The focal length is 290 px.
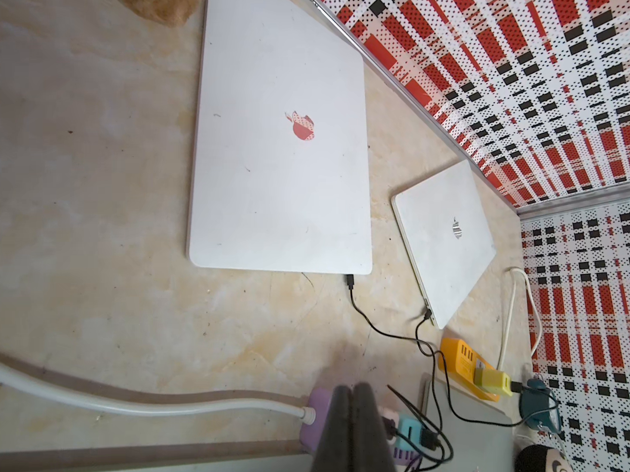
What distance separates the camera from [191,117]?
0.271 m

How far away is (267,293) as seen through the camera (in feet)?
0.945

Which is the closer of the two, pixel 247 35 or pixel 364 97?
pixel 247 35

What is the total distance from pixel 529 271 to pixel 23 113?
1.029 meters

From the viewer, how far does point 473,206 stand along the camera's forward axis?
57.7cm

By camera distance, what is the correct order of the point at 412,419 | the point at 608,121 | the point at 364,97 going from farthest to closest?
1. the point at 608,121
2. the point at 364,97
3. the point at 412,419

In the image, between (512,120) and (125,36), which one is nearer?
(125,36)

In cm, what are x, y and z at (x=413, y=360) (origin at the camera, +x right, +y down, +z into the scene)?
(14.3, 16.8, 40.3)

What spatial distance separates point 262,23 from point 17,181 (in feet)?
0.834

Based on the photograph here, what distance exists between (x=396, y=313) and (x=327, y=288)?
0.419 feet

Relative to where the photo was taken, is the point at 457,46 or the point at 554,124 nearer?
the point at 457,46

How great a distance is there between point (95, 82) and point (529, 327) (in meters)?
0.984

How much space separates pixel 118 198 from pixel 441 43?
1.683 feet

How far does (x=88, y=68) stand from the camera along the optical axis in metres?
0.236

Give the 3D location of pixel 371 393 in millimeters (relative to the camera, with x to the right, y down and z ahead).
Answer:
(17, 44, 85)

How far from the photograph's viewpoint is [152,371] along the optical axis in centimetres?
22.7

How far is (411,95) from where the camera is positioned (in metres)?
0.563

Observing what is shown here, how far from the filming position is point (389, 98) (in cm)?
47.1

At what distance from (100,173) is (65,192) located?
0.91 inches

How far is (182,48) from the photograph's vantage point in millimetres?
276

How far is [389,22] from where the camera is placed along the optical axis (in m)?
0.458

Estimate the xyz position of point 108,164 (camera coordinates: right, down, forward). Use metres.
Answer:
(-0.149, -0.049, 0.233)

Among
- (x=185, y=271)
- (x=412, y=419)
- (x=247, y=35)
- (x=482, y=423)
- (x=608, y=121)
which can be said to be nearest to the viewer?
(x=185, y=271)
